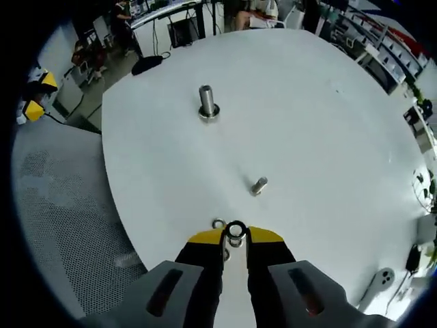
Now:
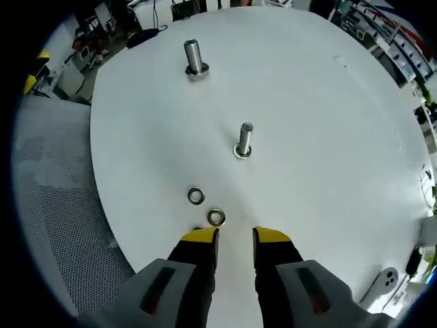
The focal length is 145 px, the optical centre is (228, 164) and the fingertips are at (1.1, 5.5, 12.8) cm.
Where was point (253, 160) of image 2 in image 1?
[266, 195]
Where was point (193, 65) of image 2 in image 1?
[206, 109]
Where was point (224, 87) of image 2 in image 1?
[234, 128]
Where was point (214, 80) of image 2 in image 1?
[225, 121]
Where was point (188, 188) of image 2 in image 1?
[212, 219]
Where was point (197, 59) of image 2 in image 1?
[210, 104]
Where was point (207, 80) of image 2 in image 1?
[219, 121]
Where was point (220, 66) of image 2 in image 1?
[229, 104]
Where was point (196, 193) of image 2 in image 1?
[219, 222]
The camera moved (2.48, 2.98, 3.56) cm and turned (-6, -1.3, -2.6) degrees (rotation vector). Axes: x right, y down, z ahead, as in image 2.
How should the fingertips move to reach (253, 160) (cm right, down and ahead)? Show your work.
In image 1: (266, 195)
Lens distortion: too large to triangulate
Depth by eye ~ 16.3 cm
Right of the camera = (x - centre x) * depth / focal length = (253 - 228) * 16.3 / 145 = 2.8 cm
Down from the camera = (y - centre y) * depth / focal length = (160 - 164) * 16.3 / 145 = -0.4 cm
Offset = (right, down, depth) - fingertips = (2.8, -0.4, 16.3) - (1.1, 5.5, 12.8) = (1.7, -5.9, 3.5) cm
Would closing now pinch that exact spot? no
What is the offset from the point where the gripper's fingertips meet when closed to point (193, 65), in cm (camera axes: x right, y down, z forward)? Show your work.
In image 1: (206, 109)
Lens distortion: too large to triangulate
Depth by eye ~ 17.0 cm
Right of the camera ~ -5.1 cm
Down from the camera ~ -14.4 cm
Offset = (right, down, depth) - fingertips = (-5.1, -14.4, 17.0) - (1.1, 5.5, 12.8) = (-6.2, -19.9, 4.2) cm
Would closing now pinch that exact spot? no
